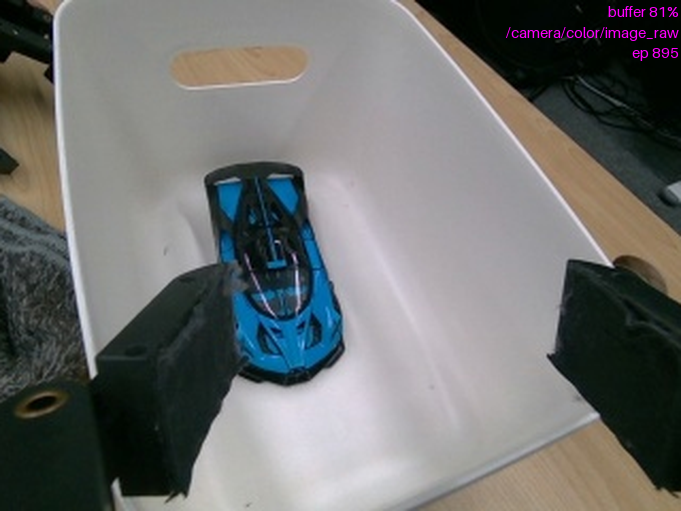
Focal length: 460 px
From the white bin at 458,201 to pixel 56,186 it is 28.0 cm.
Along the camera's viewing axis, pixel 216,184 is 31.6 cm out.
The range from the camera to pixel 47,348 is 21.9 cm.
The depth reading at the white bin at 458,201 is 26.3 cm.
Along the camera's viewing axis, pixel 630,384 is 7.2 cm out.
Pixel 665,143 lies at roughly 170.6 cm from the camera.
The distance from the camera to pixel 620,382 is 7.5 cm.
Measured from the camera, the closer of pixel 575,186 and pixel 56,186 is pixel 56,186.
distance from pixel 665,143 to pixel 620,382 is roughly 206.8 cm
